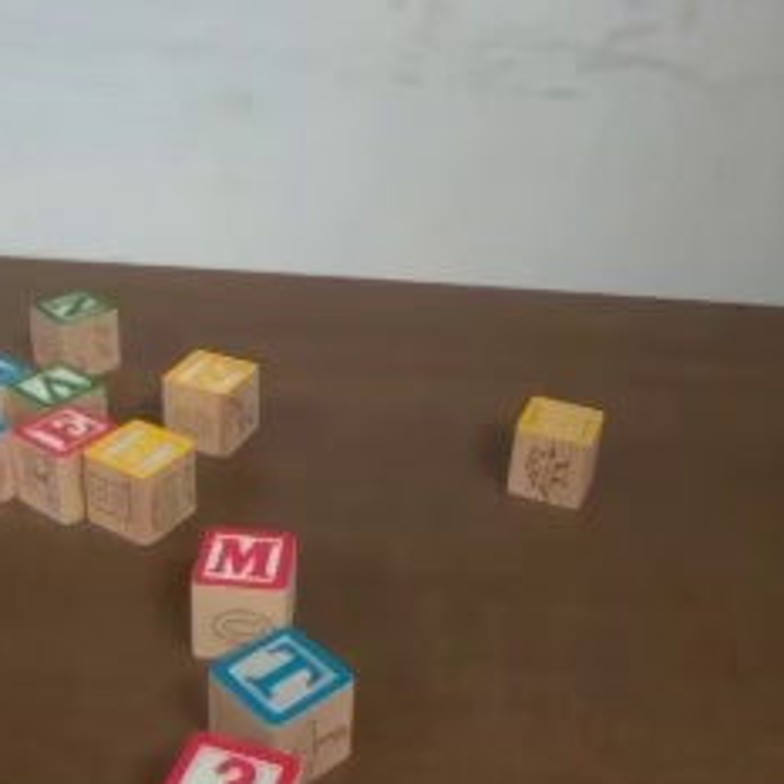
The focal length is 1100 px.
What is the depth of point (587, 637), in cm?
37.3
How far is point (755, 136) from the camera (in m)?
0.592
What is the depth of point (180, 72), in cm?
58.6
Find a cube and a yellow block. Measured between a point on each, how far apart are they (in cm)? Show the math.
Cube: pixel (139, 462), depth ≈ 40.0 cm
Yellow block: pixel (556, 418), depth ≈ 44.2 cm
Offset across the image ≈ 16.1 cm
Depth offset = 44.2 - 40.0 = 4.2 cm
Total distance = √(offset across the image² + depth offset²) = √(16.1² + 4.2²) = 16.6 cm
